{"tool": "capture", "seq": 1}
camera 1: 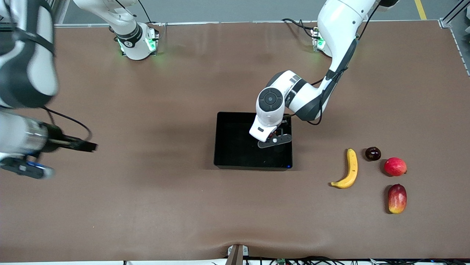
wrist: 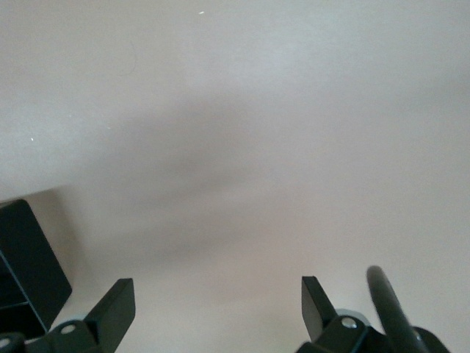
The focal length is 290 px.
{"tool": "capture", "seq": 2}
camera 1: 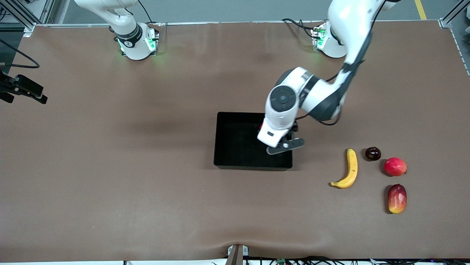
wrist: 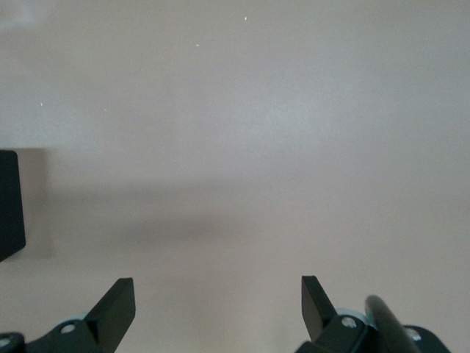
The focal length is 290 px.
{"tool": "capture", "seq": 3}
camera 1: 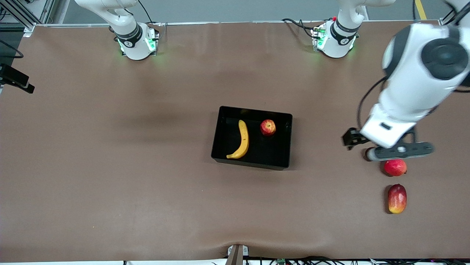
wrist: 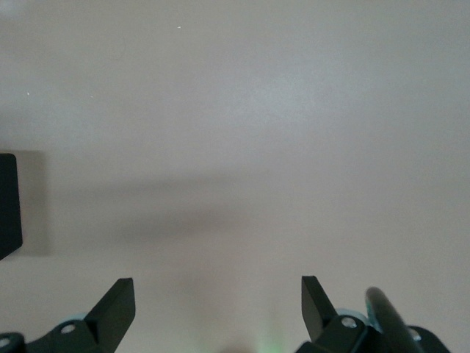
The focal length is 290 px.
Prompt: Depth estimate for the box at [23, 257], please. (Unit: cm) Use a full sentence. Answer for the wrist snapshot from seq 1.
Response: The camera sees the box at [23, 257] at a depth of 48.0 cm.

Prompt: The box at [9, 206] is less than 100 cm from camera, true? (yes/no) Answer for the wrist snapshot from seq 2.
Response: yes

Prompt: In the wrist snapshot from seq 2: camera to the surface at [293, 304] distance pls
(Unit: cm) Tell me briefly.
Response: The surface at [293, 304] sits 65.1 cm from the camera.

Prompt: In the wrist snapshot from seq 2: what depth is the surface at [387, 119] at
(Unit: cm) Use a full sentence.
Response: The camera's distance to the surface at [387, 119] comes out to 60.8 cm.

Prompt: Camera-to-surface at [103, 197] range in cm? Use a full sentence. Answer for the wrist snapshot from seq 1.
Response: From where the picture was taken, the surface at [103, 197] is about 52.9 cm away.

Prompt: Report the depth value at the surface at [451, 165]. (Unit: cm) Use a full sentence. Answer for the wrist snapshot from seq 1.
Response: The distance from the camera to the surface at [451, 165] is 50.0 cm.

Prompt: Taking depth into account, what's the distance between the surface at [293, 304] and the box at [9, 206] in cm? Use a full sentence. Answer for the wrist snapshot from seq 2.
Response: The distance separating the surface at [293, 304] and the box at [9, 206] is roughly 65.3 cm.

